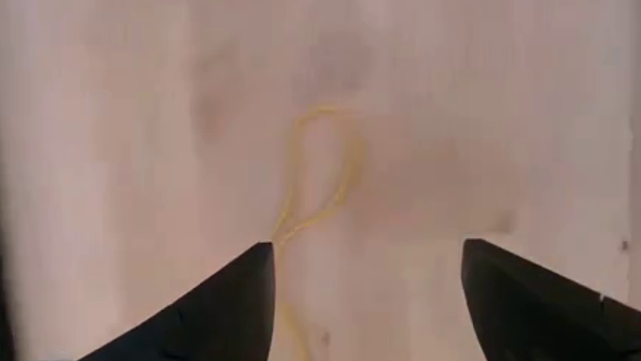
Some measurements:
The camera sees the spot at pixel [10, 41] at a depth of 24.2 cm.
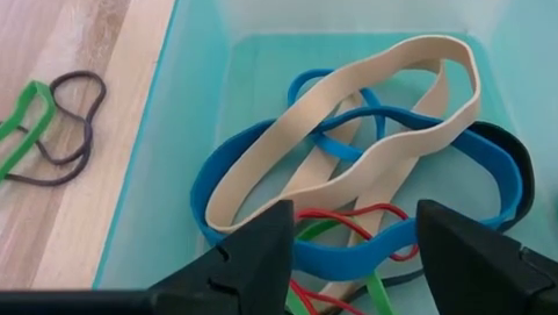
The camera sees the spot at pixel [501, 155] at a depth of 16.4 cm.
